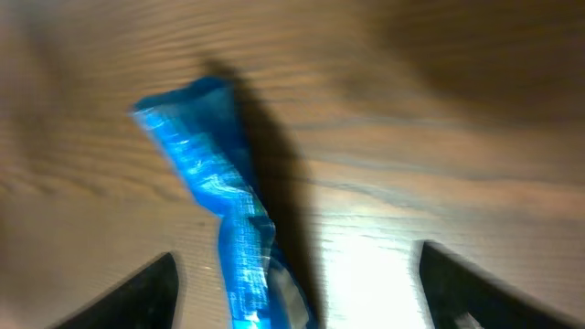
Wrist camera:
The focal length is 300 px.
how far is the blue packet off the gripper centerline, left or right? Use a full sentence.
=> Measured left/right from the fingertips, the blue packet sits 6 cm left.
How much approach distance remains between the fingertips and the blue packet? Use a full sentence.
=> The remaining forward travel before the fingers are even with the blue packet is 9 cm.
